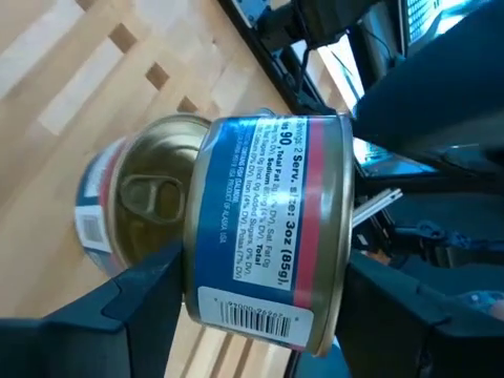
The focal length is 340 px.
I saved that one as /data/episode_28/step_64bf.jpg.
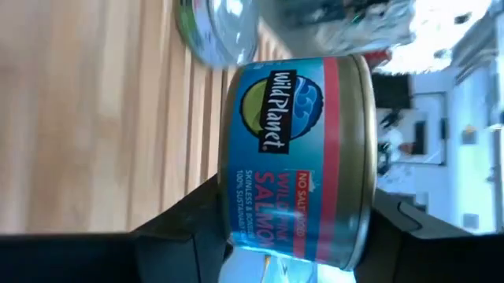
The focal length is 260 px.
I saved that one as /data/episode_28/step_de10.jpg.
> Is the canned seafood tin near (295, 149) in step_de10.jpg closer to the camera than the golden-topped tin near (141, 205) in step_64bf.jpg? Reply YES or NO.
YES
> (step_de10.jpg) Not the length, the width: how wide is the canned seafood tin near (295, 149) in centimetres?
4.4 cm
